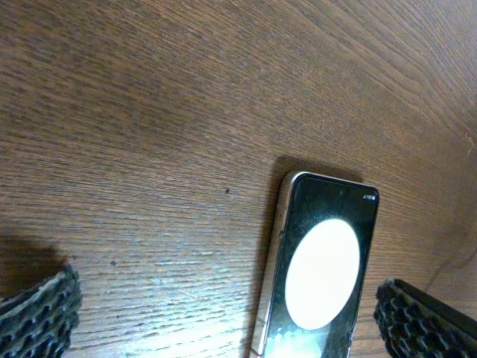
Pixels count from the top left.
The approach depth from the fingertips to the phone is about 0.06 m.
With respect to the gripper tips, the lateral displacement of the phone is 0.05 m right.
